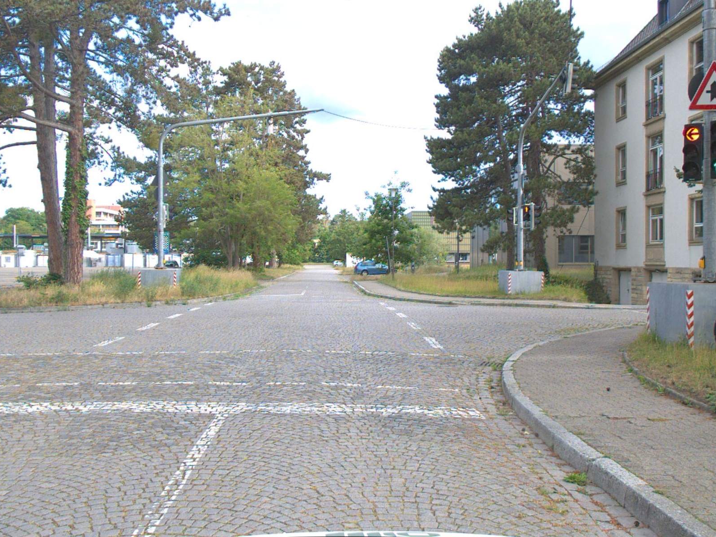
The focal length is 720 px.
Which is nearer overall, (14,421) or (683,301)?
(14,421)

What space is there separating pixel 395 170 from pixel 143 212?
22390 millimetres

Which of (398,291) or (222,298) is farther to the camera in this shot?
(398,291)

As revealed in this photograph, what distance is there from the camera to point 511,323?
1767 cm

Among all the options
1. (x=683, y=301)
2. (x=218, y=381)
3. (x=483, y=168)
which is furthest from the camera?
(x=483, y=168)

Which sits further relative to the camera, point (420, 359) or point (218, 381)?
point (420, 359)

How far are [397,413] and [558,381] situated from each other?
263cm

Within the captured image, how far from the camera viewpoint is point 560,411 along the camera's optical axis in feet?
23.6

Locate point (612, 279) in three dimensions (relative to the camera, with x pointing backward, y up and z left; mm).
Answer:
(-42992, -648, -15056)

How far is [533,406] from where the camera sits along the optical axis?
7556mm

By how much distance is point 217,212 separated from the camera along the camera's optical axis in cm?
6428

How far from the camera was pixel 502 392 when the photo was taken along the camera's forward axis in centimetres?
910

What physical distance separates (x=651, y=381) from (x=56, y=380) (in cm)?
743

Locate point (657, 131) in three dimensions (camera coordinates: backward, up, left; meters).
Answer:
(-37.03, 6.66, -15.22)

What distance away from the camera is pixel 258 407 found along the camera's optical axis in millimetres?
7708

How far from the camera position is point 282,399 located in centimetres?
814

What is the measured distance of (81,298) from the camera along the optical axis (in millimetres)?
23474

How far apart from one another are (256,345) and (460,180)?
31158mm

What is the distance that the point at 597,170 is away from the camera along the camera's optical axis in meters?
45.3

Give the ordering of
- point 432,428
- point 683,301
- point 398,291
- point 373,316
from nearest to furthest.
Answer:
point 432,428 → point 683,301 → point 373,316 → point 398,291

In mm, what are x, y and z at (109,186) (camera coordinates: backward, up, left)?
(-33995, 3711, 11783)

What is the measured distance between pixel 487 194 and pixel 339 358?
37860 millimetres

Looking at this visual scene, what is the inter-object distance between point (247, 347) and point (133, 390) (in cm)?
410
